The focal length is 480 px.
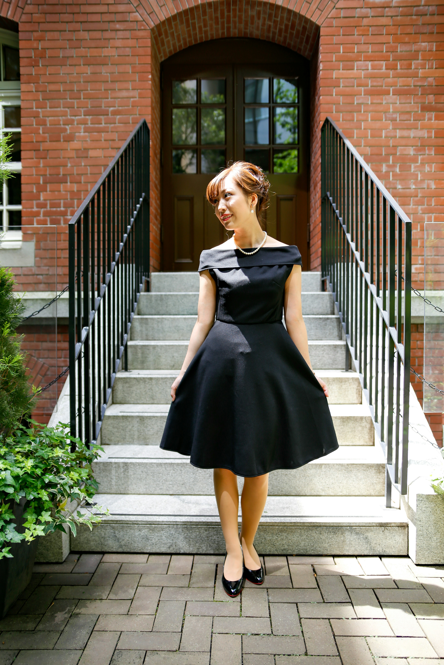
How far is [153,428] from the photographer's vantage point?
9.10 feet

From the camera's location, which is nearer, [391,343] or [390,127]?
[391,343]

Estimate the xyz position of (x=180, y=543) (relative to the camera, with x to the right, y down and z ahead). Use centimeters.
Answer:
(-20, 100, 227)

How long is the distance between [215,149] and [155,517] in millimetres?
3813

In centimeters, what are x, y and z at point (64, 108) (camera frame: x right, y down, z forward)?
(-141, -201, 431)

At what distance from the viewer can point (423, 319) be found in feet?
9.39

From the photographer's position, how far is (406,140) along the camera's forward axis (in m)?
4.27

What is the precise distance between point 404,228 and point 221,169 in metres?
1.86

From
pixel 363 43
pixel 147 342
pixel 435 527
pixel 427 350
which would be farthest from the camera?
pixel 363 43

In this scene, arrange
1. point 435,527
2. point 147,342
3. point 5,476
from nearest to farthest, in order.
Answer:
point 5,476 < point 435,527 < point 147,342

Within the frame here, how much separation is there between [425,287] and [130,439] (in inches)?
76.7

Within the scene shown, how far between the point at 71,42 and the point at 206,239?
2.11 m

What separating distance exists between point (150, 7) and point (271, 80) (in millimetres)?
1324

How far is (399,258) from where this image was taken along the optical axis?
2332mm

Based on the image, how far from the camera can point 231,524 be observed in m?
2.01

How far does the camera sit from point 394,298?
2.25 metres

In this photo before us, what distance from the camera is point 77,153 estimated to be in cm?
434

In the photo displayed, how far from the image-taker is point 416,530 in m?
2.17

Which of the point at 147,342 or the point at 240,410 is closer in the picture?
the point at 240,410

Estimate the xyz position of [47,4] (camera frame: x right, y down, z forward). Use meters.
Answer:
(-1.55, -2.91, 4.26)

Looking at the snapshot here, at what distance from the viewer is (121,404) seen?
119 inches

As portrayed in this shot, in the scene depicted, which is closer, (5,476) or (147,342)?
(5,476)

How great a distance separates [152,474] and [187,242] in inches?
116
